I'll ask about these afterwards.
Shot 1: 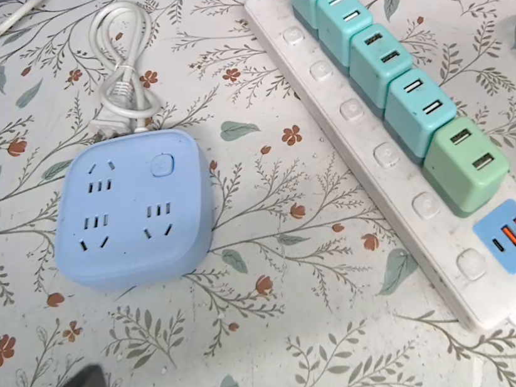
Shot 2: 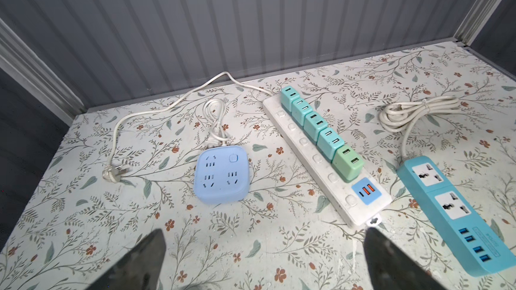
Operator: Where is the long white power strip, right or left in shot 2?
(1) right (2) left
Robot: (1) right
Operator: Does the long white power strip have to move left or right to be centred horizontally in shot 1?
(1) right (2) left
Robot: (2) left
